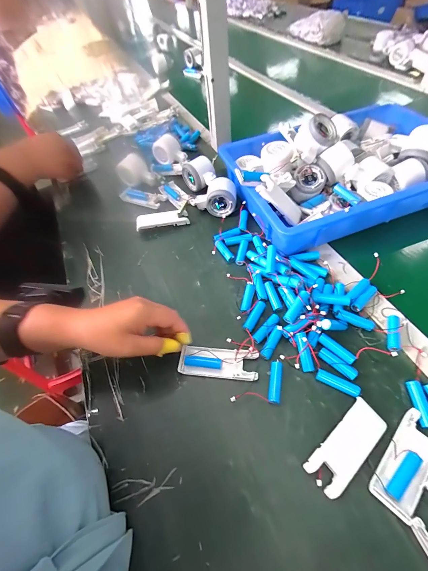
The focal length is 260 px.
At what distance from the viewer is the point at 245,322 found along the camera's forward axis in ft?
1.22

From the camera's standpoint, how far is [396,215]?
1.463 ft

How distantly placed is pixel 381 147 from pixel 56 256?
770 mm

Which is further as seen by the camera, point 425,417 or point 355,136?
point 355,136

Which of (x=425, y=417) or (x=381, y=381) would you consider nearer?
(x=425, y=417)

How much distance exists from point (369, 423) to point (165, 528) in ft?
0.81

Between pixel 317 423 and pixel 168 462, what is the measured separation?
179mm

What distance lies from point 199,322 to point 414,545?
0.32 meters

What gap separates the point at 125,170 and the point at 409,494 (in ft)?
2.34

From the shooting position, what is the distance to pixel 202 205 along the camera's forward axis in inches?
20.64

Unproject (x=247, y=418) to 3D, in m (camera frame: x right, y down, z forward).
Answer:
(0.041, 0.165, 0.310)

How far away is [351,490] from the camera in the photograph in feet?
0.83

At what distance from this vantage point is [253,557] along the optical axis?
236 millimetres

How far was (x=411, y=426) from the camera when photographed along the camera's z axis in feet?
0.91

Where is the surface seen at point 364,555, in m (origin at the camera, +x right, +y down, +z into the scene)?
(0.141, 0.253, 0.228)

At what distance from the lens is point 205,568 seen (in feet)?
0.77

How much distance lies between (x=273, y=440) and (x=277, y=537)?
84 millimetres

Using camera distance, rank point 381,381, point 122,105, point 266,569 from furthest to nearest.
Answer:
point 122,105 → point 381,381 → point 266,569

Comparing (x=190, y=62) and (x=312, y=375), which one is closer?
(x=312, y=375)

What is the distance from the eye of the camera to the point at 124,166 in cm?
59.8

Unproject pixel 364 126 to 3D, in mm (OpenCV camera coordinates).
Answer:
(321, -339, 548)

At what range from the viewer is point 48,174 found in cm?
57.5

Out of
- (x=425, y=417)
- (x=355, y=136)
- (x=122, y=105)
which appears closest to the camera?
(x=425, y=417)
